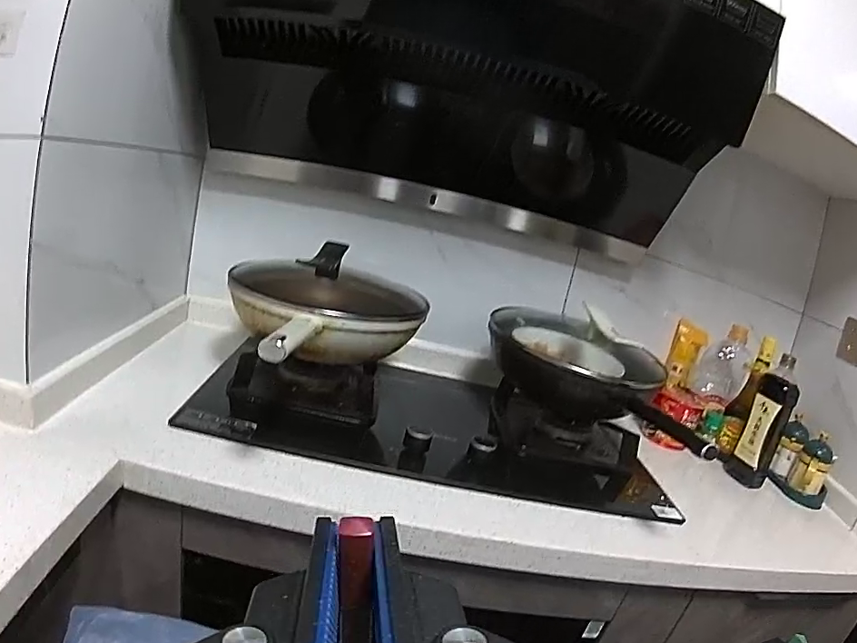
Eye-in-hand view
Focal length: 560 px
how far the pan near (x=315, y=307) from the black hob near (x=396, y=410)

24.6cm.

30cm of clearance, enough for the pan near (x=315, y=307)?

Yes.

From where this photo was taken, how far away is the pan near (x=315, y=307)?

76.3cm.

